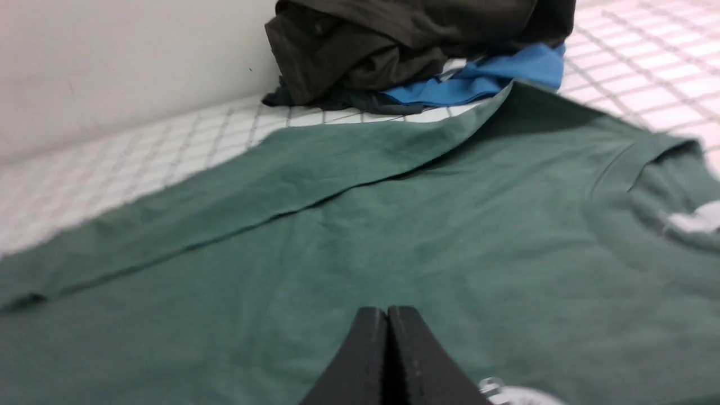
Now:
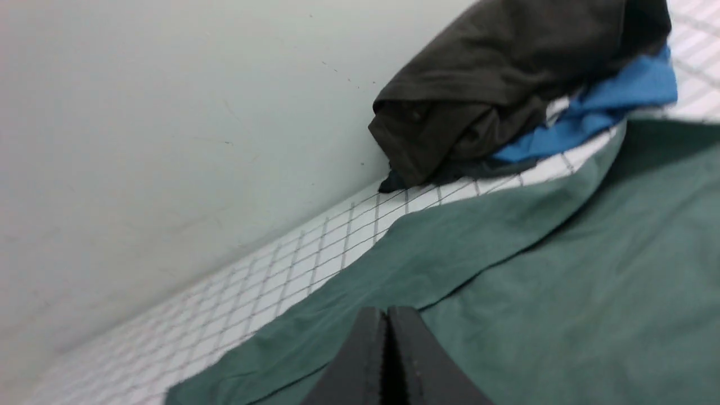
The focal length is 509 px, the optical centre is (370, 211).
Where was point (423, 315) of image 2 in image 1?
[282, 218]
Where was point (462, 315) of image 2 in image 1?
[321, 224]
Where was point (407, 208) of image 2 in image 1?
[288, 123]
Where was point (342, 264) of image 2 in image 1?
[206, 163]
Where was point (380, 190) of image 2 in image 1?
[264, 101]
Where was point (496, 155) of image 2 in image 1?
[387, 93]
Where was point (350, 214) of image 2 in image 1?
[226, 117]
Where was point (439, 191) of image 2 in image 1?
[324, 115]
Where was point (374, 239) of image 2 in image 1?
[247, 146]
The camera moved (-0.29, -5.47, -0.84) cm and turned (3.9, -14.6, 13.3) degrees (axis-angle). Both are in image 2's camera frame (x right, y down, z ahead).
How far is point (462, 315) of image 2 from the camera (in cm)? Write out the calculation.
Same point in image 1: (321, 224)
Lens distortion: small
Without the rotation = (321, 224) rotated by (-3.9, 14.6, -13.3) degrees = (459, 255)
Parallax in y = 255 - 315 = -60 px
Pixels from centre = 255 - 211 = 44 px
Depth = (focal length * move down - pixels from centre * move ahead) / parallax = (509 * (-5.47) - 44 * (-0.84)) / (-60) = (-2784.23 - (-36.96)) / (-60) = -2747.27 / (-60) = 45.8 cm
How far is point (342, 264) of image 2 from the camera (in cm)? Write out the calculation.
Same point in image 1: (206, 163)
Lens distortion: small
Without the rotation = (206, 163) rotated by (-3.9, 14.6, -13.3) degrees = (338, 222)
Parallax in y = 222 - 264 = -42 px
Pixels from centre = 222 - 211 = 11 px
Depth = (focal length * move down - pixels from centre * move ahead) / parallax = (509 * (-5.47) - 11 * (-0.84)) / (-42) = (-2784.23 - (-9.24)) / (-42) = -2774.99 / (-42) = 66.1 cm
